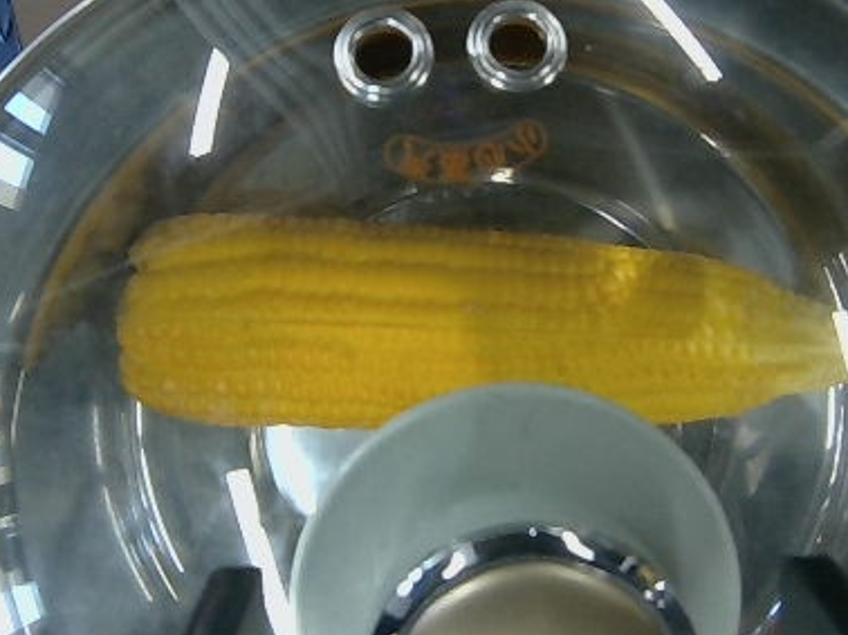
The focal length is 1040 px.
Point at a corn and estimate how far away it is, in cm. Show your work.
Pixel: (259, 317)
Opposite edges: (119, 318), (835, 332)
Apparent span = sqrt((835 - 119)^2 + (332 - 318)^2) = 716 px
Real span ≈ 16.6 cm
Distance = focal length * real span / apparent span = 1040 * 16.6 / 716 = 24.1 cm
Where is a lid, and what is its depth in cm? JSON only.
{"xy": [422, 41], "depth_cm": 21.0}
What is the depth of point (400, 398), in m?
0.231
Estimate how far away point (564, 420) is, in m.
0.157
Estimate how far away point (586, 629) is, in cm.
13.2
